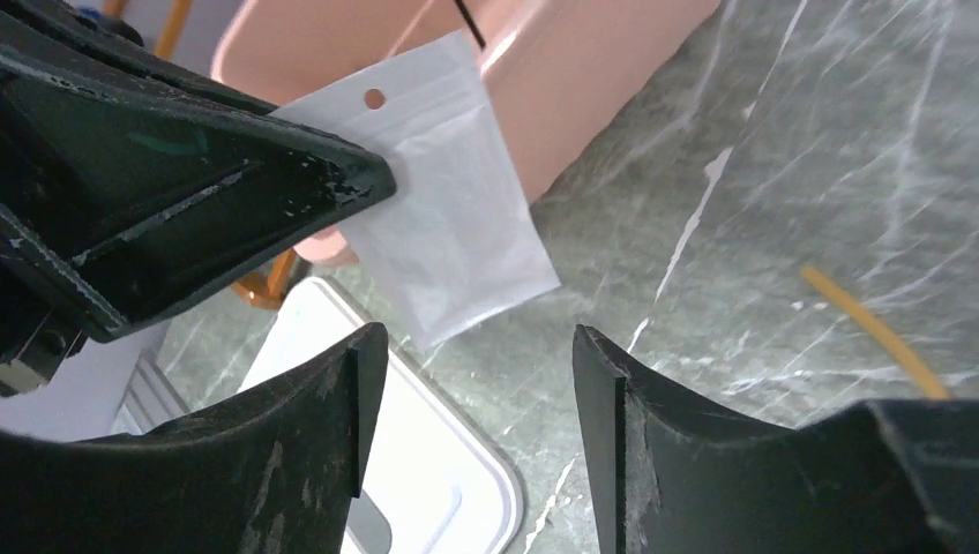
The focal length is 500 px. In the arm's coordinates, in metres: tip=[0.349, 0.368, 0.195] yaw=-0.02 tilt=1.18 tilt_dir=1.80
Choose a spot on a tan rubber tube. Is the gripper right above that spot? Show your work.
Tan rubber tube: at (909, 360)
Going straight down, the gripper lands at: (646, 366)
Offset right in the picture ≈ 0.126 m
Offset up in the picture ≈ -0.001 m
Picture right, in the arm's axes = (cos(yaw), sin(yaw)) = (cos(-0.02), sin(-0.02)) = (1.000, -0.020)
Picture up, in the arm's axes = (-sin(yaw), cos(yaw)) = (0.020, 1.000)
Move = offset right · picture right + offset up · picture up = 0.126 · (1.000, -0.020) + (-0.001) · (0.020, 1.000) = (0.126, -0.004) m
New position = tip + move = (0.349, 0.368) + (0.126, -0.004) = (0.475, 0.364) m
Length of the move = √(0.126² + (-0.004)²) = 0.126 m
Lined up (within 0.02 m)? 0.126 ≥ 0.02, so no
